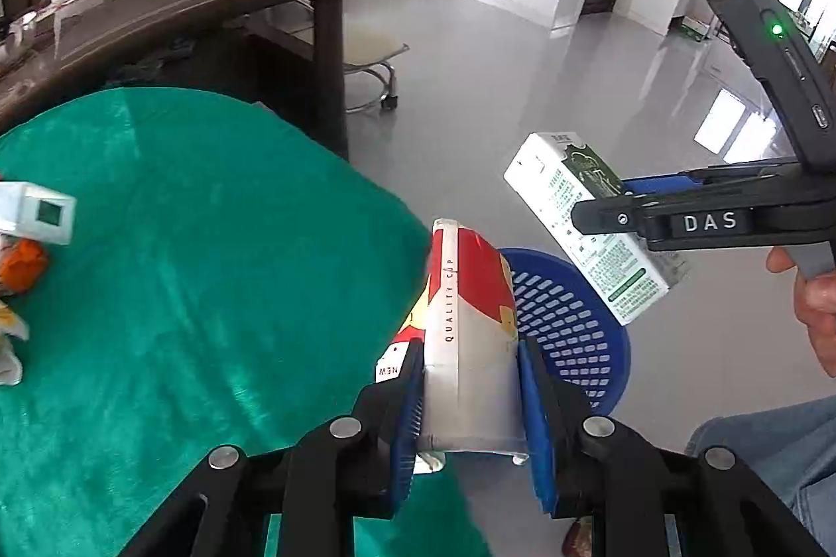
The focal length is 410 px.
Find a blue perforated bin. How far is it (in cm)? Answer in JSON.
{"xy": [575, 335], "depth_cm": 57.2}
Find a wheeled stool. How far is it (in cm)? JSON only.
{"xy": [370, 62], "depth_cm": 87.3}
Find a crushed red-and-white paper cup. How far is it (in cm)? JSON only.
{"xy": [468, 322], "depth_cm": 11.4}
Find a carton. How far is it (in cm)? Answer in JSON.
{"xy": [608, 264], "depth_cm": 21.5}
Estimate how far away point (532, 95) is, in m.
1.402
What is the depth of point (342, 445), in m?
0.068
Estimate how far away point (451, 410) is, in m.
0.096
